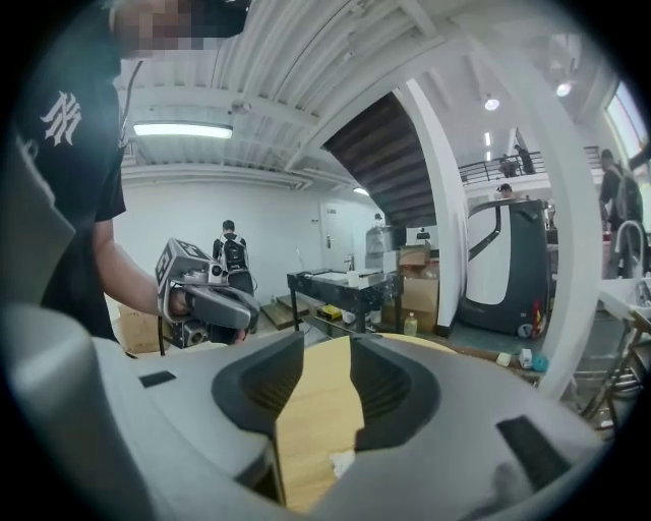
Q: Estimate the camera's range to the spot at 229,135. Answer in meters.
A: 1.32m
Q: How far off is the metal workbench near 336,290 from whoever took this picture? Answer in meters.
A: 0.91m
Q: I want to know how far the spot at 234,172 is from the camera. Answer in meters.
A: 2.13m
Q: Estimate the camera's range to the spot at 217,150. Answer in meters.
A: 1.85m
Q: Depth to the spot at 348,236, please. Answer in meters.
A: 4.14m
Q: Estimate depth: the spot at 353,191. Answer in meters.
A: 4.32m
